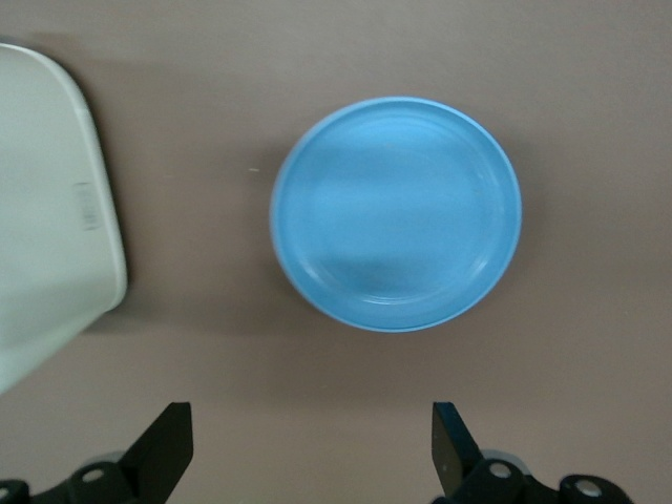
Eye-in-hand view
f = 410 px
1. Range to the blue plate at (397, 213)? Answer in a sentence.
The distance between the lens and the blue plate at (397, 213) is 34.6 centimeters.
2. What depth would a depth sensor at the camera report for the toaster at (47, 221)? Answer in a sentence.
The distance between the lens and the toaster at (47, 221) is 28.3 centimeters.
3. Give your best guess for how wide the blue plate at (397, 213) is. Answer in a sentence.
The physical width of the blue plate at (397, 213) comes out to 20.1 centimeters.
